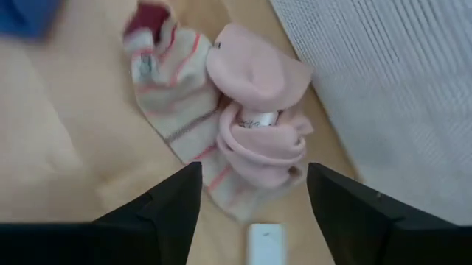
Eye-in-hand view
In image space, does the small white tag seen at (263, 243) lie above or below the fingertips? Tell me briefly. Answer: The small white tag seen at (263, 243) appears below the fingertips in the picture.
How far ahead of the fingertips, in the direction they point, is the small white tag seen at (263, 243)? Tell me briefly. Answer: Still 4.6 centimetres.
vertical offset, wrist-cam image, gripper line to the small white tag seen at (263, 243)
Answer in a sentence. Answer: Jog 8.9 centimetres down.
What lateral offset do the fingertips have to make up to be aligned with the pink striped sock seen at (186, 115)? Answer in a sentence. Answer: It's 4.4 centimetres to the left.
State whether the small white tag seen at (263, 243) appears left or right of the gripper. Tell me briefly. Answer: Easy: right.
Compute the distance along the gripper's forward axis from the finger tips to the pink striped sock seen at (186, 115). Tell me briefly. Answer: Close to 6.3 centimetres.
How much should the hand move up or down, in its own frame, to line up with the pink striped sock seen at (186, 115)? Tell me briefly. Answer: Looks like 0.8 centimetres up.
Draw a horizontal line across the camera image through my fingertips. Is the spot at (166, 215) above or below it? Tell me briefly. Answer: The spot at (166, 215) appears below the fingertips in the camera image.
